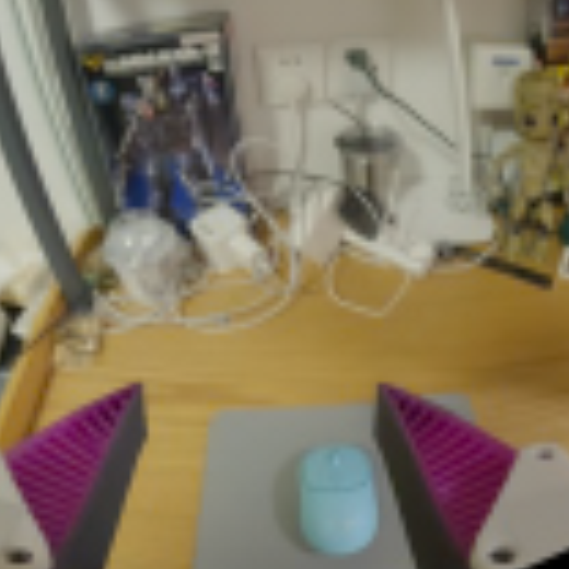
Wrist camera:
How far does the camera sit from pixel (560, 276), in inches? Roughly 22.2 in from the viewpoint.
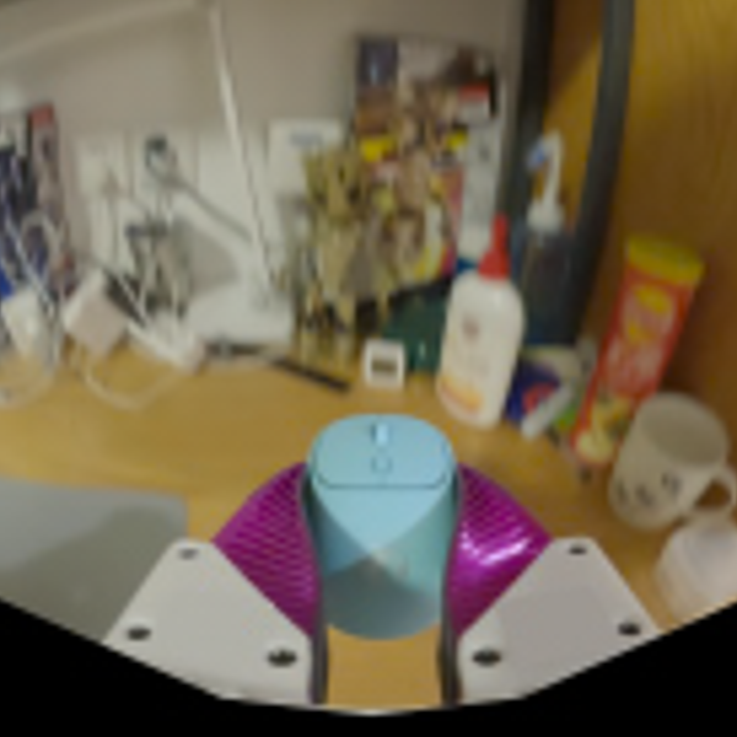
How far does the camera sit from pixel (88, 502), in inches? Roughly 13.8 in from the viewpoint.
